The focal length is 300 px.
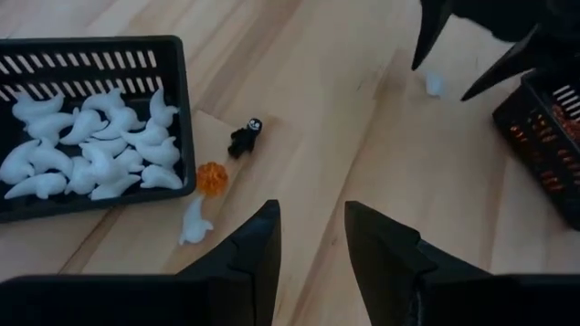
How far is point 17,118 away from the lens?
205 millimetres

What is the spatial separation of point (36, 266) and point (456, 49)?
0.418m

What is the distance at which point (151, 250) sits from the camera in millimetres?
200

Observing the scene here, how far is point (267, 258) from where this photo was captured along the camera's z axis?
71 millimetres

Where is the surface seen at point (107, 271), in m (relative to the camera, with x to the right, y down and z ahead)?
(-0.119, 0.071, 0.191)

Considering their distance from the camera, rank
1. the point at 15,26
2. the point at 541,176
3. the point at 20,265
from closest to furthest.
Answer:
the point at 20,265 → the point at 15,26 → the point at 541,176

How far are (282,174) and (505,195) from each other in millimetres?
208

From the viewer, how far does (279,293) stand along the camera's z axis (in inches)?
8.10

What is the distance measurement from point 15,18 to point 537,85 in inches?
17.57

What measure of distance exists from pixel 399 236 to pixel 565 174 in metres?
0.271

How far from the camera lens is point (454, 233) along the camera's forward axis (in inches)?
9.71

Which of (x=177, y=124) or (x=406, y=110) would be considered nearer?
(x=177, y=124)

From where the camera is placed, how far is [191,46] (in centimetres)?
26.3

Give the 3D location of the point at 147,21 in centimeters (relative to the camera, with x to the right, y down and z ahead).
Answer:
(-12.7, -12.7, 26.4)

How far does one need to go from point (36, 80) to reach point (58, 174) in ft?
0.219

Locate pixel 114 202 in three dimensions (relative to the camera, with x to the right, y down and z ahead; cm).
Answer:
(-9.4, 2.1, 15.8)

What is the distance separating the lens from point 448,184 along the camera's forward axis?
0.861 feet

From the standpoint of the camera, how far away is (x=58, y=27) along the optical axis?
0.807 ft

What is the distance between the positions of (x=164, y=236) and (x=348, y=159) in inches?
6.10

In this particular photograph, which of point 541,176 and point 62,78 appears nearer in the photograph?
point 62,78

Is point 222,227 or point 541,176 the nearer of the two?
point 222,227

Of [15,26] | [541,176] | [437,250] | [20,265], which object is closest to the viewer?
[437,250]

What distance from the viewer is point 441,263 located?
62mm
